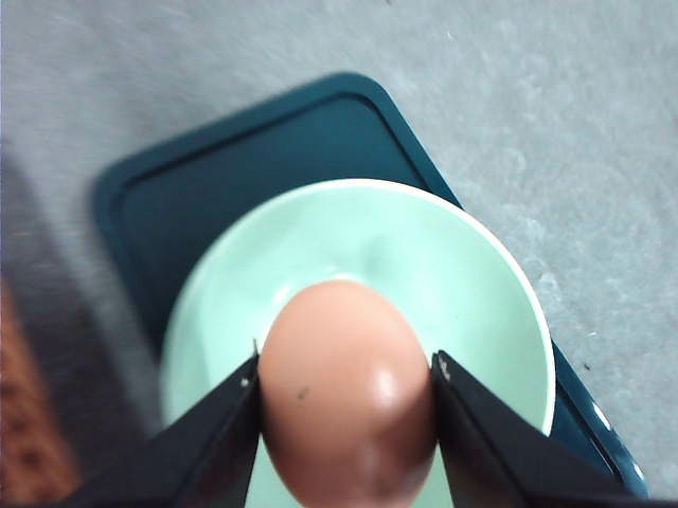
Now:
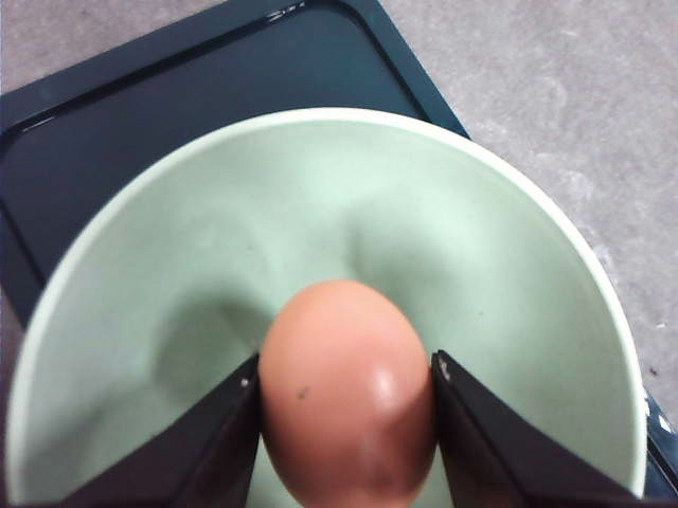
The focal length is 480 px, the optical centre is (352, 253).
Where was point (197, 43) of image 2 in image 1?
[260, 124]
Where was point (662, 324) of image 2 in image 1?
[594, 332]
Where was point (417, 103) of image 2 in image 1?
[415, 167]
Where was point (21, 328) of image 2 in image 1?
[136, 320]
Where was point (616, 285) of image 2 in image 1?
[558, 303]
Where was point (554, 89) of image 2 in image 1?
[517, 157]
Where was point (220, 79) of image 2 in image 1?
[275, 149]
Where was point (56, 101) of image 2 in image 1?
[163, 162]
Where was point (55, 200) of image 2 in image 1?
[161, 231]
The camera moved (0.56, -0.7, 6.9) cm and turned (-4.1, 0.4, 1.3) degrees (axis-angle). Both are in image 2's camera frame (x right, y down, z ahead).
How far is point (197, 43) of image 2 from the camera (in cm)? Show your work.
Match in image 1: (260, 124)
Lens distortion: small
Without the rotation = (260, 124) rotated by (4.1, -0.4, -1.3) degrees = (251, 88)
Disparity in x = 251 - 197 = 54 px
Pixels from centre = 251 - 352 = -101 px
Depth = (focal length × move right - pixels from centre × move ahead) / disparity = (480 × 0.56 - (-101) × 6.9) / 54 = (268.8 - (-696.9)) / 54 = 965.7 / 54 = 17.9 cm
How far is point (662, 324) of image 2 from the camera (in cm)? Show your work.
Match in image 1: (594, 332)
Lens distortion: small
Without the rotation = (594, 332) rotated by (4.1, -0.4, -1.3) degrees = (589, 291)
Disparity in x = 589 - 662 = -73 px
Pixels from centre = 589 - 352 = 237 px
Depth = (focal length × move right - pixels from centre × move ahead) / disparity = (480 × 0.56 - 237 × 6.9) / (-73) = (268.8 - 1635.3) / (-73) = -1366.5 / (-73) = 18.7 cm
